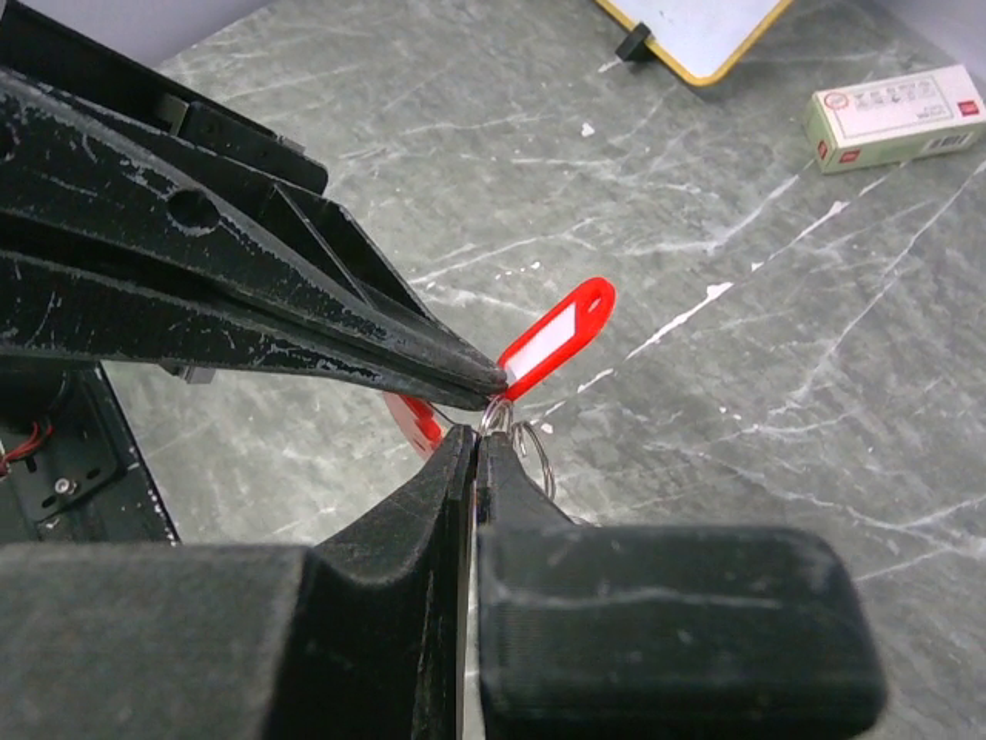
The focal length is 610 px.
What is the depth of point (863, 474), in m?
0.40
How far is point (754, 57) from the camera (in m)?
0.52
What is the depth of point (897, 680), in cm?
35.3
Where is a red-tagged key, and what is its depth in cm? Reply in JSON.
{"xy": [580, 316], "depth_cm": 14.8}
